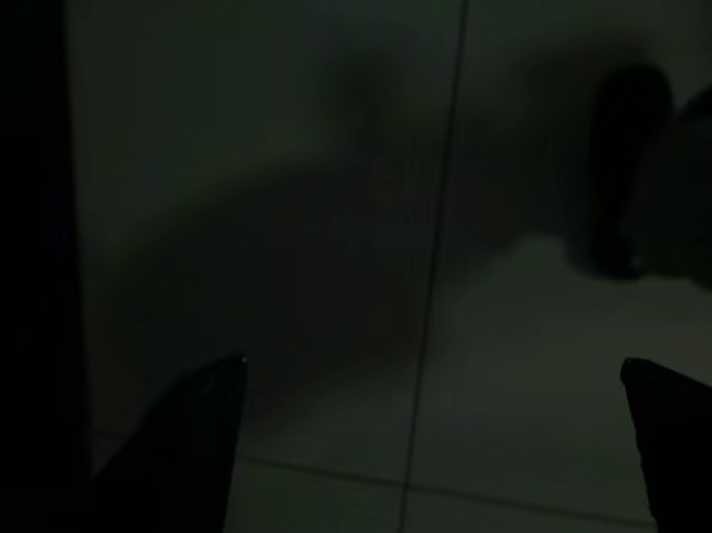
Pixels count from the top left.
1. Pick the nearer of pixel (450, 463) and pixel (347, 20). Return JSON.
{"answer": "pixel (347, 20)"}
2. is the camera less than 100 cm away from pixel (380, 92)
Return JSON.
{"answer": true}
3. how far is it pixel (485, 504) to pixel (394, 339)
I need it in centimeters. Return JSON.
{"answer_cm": 20.1}
